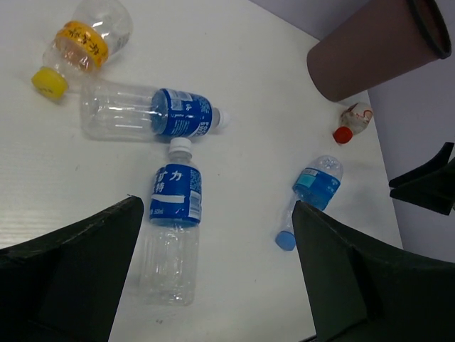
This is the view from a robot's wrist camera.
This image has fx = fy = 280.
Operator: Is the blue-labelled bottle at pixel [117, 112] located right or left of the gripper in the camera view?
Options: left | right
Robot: left
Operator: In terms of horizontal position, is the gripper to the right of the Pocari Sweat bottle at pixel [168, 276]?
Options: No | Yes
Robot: Yes
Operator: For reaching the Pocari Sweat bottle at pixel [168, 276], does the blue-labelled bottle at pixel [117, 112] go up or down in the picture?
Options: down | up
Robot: down
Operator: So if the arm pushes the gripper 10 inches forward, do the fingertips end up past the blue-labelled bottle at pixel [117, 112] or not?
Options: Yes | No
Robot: Yes
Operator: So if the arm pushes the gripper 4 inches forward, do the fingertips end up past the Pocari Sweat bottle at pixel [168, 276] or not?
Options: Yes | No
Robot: Yes
